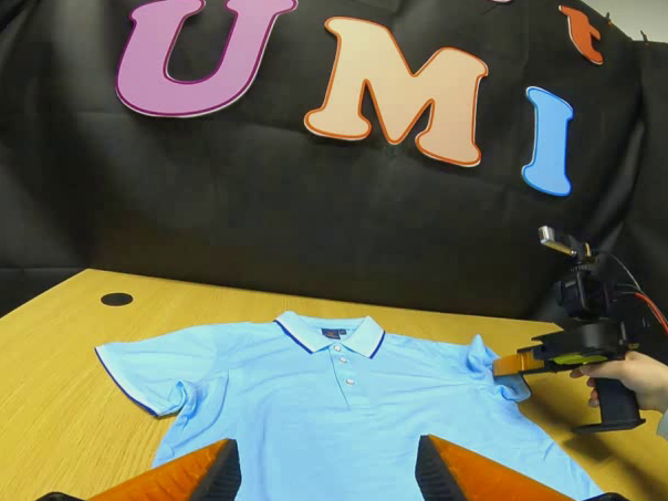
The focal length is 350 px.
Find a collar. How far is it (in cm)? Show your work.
Position in the image: (302, 326)
Edge pixels: (282, 329), (383, 338)
Size in pixels = √((383 - 282)² + (338 - 329)²) = 101 px
Real size ≈ 14.2 cm
Depth = focal length · real size / size in pixels = 350 · 14.2 / 101 = 49.2 cm
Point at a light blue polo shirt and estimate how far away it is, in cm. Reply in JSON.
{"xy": [316, 376], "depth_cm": 38.2}
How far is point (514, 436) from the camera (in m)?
0.296
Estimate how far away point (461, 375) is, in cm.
42.9
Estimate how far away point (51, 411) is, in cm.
21.7
